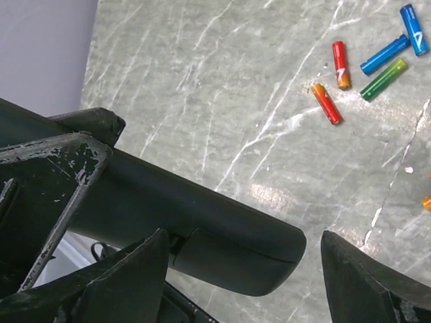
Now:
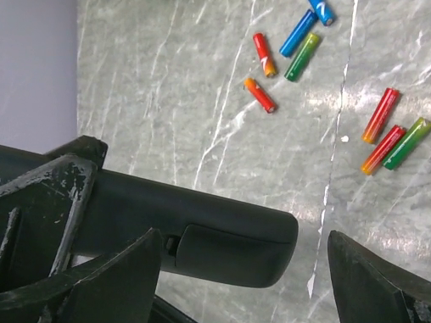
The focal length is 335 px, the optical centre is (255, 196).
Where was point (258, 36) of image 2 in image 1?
[339, 44]
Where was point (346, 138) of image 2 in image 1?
[411, 169]
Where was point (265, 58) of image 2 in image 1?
[342, 68]
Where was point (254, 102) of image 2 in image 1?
[317, 108]
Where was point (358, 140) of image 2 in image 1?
[423, 174]
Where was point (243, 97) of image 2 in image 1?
[304, 99]
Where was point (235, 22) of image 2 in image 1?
[312, 20]
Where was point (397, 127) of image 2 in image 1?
out of view
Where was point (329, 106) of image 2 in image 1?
[400, 134]
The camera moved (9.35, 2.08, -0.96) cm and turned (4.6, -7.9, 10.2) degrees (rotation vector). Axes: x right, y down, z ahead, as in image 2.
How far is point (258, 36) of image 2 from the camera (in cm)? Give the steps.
Match in image 1: (339, 44)
Lens distortion: small
Without the rotation = (339, 44) rotated by (-4.6, 7.9, -10.2) degrees = (359, 54)
Shift in x = 359 - 258 = 101 px
Pixels from centre = 359 - 255 = 104 px
Depth = (focal length * move right - pixels from centre * move ahead) / shift = (335 * 9.35 - 104 * (-0.96)) / 101 = (3132.25 - (-99.84)) / 101 = 3232.09 / 101 = 32.0 cm
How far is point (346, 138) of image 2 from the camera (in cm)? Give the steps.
Match in image 1: (411, 169)
Lens distortion: small
Without the rotation = (411, 169) rotated by (-4.6, 7.9, -10.2) degrees = (464, 161)
Shift in x = 464 - 346 = 118 px
Pixels from centre = 464 - 255 = 209 px
Depth = (focal length * move right - pixels from centre * move ahead) / shift = (335 * 9.35 - 209 * (-0.96)) / 118 = (3132.25 - (-200.64)) / 118 = 3332.89 / 118 = 28.2 cm
